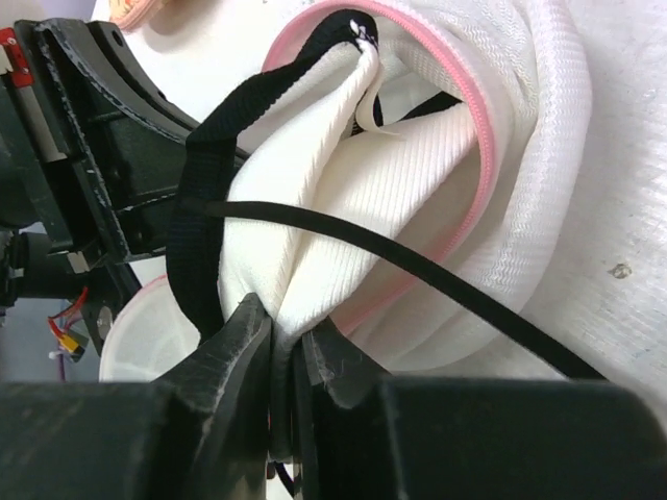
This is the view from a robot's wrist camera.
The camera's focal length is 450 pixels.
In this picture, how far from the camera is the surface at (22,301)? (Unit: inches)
23.8 in

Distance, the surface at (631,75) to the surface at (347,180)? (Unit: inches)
4.1 in

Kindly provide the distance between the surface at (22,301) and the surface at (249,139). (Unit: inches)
24.7 in

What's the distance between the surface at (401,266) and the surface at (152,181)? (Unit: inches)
4.9 in

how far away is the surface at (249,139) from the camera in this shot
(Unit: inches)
5.8 in

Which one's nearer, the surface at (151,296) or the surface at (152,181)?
the surface at (152,181)

